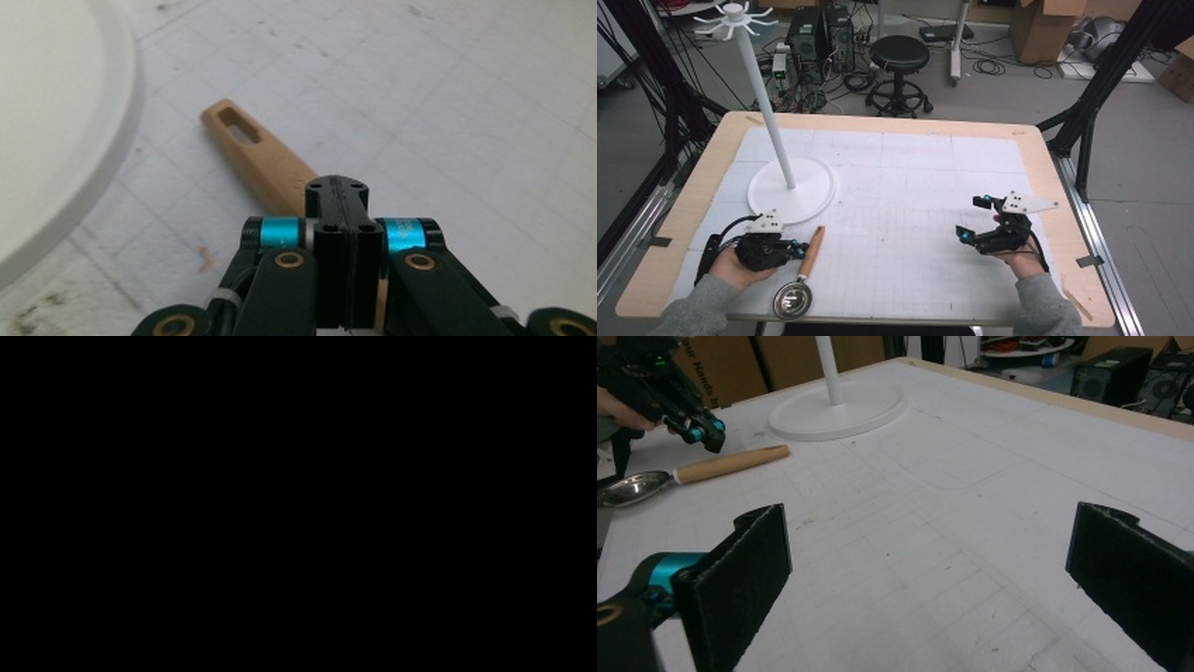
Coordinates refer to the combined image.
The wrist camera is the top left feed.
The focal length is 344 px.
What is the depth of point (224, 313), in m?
0.061
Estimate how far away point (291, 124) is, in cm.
15.9
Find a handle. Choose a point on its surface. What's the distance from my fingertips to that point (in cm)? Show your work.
Where the fingertips would meet: pixel (329, 211), depth: about 11.4 cm
Handle: pixel (253, 145), depth: about 13.7 cm
Ahead = object depth - fingertip depth = 13.7 - 11.4 = 2.3 cm
Right of the fingertips: about -2.8 cm
Down from the fingertips: about -2.5 cm
Straight-line distance = sqrt(ahead^2 + right^2 + down^2) = sqrt(2.3^2 + (-2.8)^2 + (-2.5)^2) = 4.4 cm
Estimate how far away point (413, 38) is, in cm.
19.8
